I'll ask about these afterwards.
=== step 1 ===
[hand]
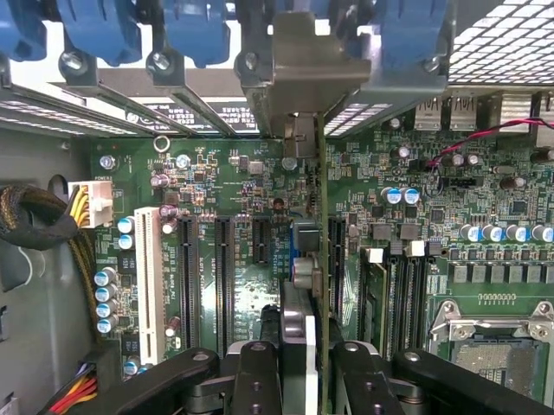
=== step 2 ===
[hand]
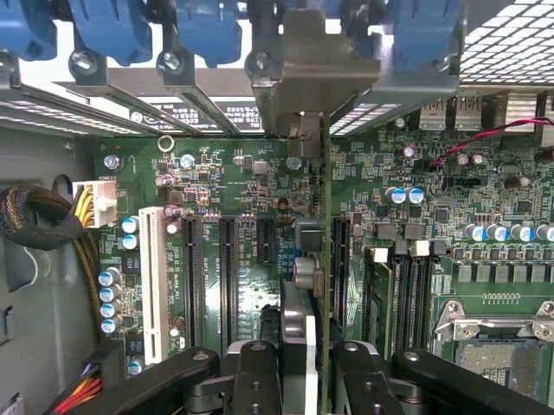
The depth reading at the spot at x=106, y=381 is 177 millimetres.
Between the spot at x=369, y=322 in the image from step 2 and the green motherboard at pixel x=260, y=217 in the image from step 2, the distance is 86 millimetres.
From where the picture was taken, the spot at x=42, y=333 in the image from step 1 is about 161 millimetres away.
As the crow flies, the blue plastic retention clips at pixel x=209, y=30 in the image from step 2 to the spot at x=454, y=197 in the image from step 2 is 169 millimetres.
